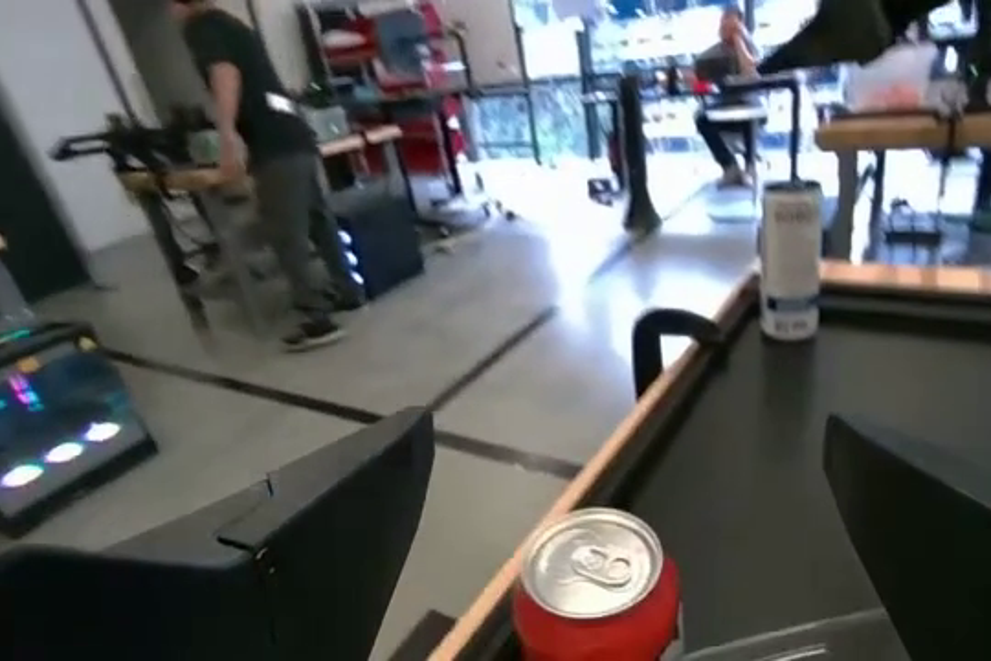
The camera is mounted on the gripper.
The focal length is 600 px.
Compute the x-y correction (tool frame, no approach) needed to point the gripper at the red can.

left 4 mm; down 105 mm

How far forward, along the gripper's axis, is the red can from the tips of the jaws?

78 mm

